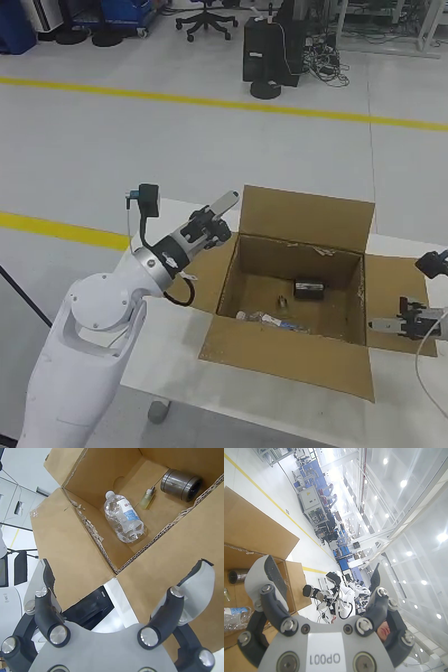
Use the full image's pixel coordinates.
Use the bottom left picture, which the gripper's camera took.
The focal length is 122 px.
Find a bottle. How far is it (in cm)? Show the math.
Location: (124, 520)
Edge pixels: (109, 523), (133, 509)
Apparent size = sqrt((133 - 109)^2 + (523 - 509)^2) = 28 px
True size ≈ 8.1 cm
Depth = focal length * true size / apparent size = 122 * 8.1 / 28 = 35.3 cm
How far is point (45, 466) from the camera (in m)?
0.38
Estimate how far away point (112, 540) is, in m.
0.30
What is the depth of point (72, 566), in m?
0.23
